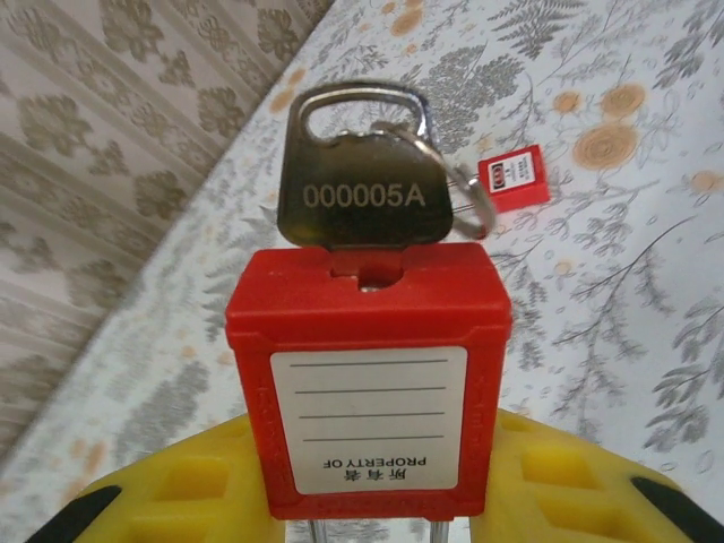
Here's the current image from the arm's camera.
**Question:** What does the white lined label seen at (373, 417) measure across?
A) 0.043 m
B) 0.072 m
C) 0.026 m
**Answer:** C) 0.026 m

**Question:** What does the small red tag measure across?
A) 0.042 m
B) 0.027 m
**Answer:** A) 0.042 m

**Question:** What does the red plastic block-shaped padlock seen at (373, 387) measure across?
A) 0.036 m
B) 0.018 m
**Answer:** A) 0.036 m

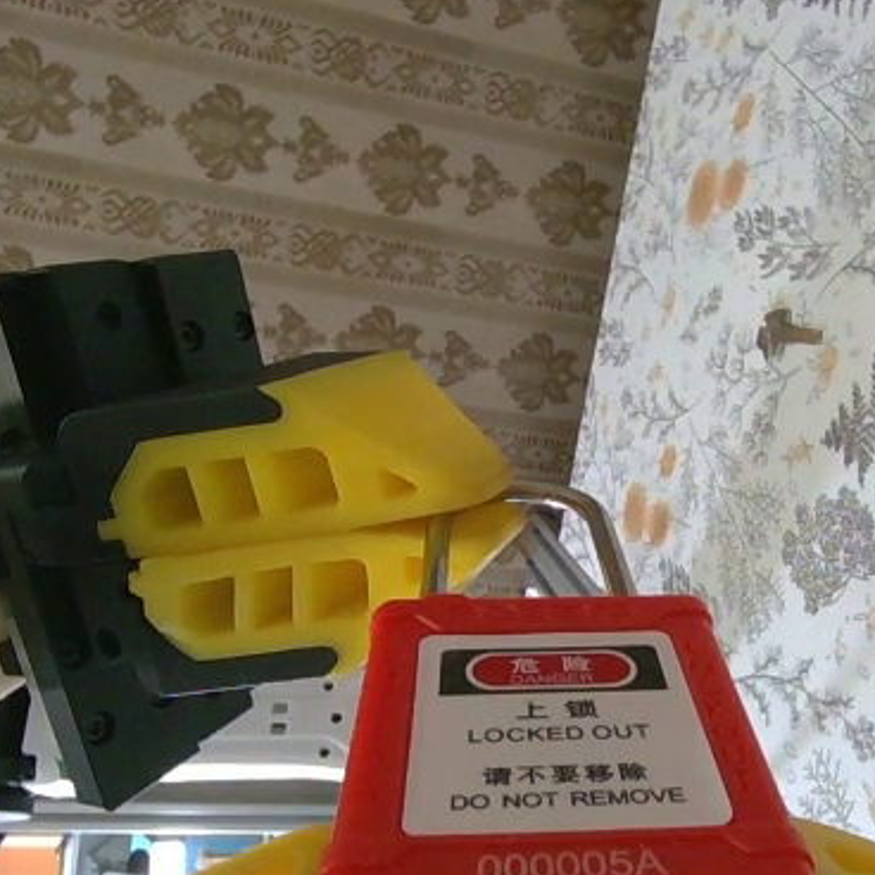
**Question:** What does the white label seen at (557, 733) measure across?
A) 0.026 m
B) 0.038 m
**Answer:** A) 0.026 m

